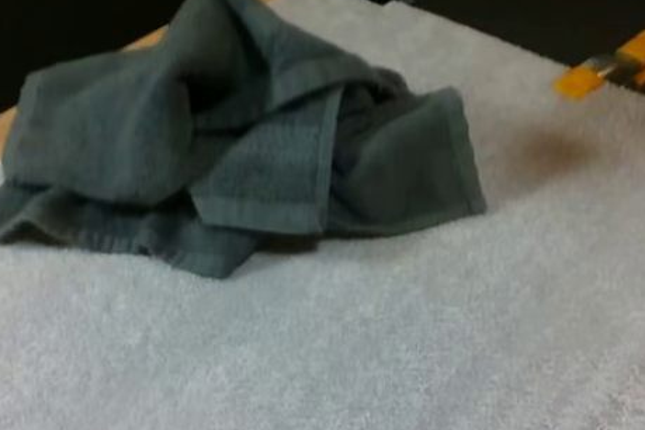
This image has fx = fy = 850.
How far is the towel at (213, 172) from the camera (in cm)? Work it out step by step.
True size ≈ 16.6 cm
Edge pixels: (175, 16), (236, 266)
Size in the image = √((236 - 175)² + (266 - 16)²) = 257 px
Depth = focal length × true size / size in the image = 850 × 16.6 / 257 = 54.9 cm
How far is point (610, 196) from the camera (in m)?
0.584
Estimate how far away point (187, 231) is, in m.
0.548
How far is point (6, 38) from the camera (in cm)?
73.7
